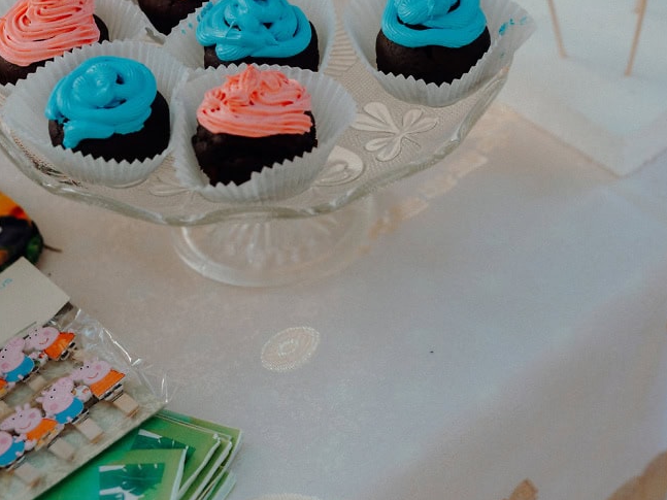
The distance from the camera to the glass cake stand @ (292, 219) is 976mm.
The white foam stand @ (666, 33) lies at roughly 1088mm from the camera.
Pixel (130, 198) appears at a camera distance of 944mm.
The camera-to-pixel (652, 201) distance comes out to 1033mm.
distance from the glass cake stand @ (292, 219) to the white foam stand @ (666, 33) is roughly 245mm
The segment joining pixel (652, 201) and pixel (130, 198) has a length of 274mm.
